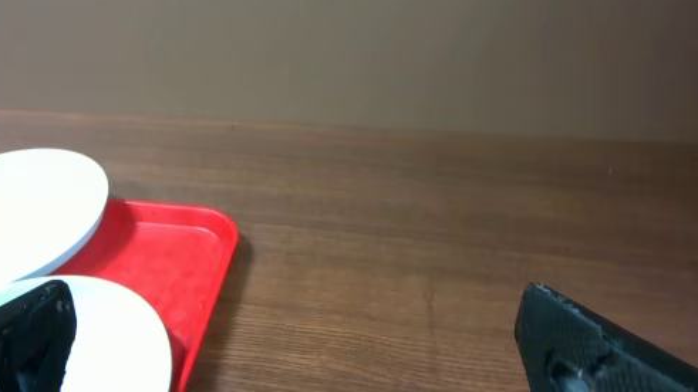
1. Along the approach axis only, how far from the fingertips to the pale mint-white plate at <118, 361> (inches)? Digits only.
4.9
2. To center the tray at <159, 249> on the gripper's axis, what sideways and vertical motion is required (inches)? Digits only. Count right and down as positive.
(-4.5, 6.8)
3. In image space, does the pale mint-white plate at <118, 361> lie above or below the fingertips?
below
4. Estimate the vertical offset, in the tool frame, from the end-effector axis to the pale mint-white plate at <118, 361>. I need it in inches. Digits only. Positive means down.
6.7
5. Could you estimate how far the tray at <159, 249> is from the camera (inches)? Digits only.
15.0
